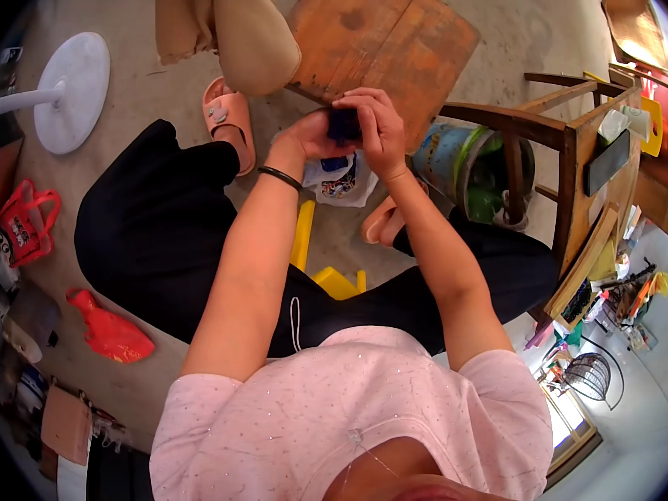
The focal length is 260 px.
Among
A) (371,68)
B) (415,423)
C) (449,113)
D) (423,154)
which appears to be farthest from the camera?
(423,154)

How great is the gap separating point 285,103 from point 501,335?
66.7 centimetres

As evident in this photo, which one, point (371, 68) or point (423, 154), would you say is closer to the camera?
point (371, 68)

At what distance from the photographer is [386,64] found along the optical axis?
309mm

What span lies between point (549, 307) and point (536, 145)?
825 millimetres

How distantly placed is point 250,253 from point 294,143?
180 mm

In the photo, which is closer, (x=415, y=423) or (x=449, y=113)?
(x=415, y=423)

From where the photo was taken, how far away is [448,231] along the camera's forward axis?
338 mm

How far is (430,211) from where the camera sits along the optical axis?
345mm

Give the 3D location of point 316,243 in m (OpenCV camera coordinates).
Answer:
(-0.055, -0.020, 0.798)

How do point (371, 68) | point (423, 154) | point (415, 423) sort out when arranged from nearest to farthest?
point (415, 423)
point (371, 68)
point (423, 154)

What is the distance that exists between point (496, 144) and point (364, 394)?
0.558 meters

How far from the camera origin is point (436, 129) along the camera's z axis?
0.605 m

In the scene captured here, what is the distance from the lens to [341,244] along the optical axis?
81.3 centimetres

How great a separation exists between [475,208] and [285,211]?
48.9 centimetres

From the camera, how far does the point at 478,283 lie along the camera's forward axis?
319 millimetres

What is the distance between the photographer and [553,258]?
1.369ft

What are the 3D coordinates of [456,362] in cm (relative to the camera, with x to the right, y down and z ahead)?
(15.1, 14.1, 27.2)

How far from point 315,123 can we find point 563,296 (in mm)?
596

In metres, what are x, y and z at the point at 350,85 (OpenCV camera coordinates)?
(0.021, -0.239, 0.317)

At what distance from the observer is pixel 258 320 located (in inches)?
9.99

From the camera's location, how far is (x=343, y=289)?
0.531m
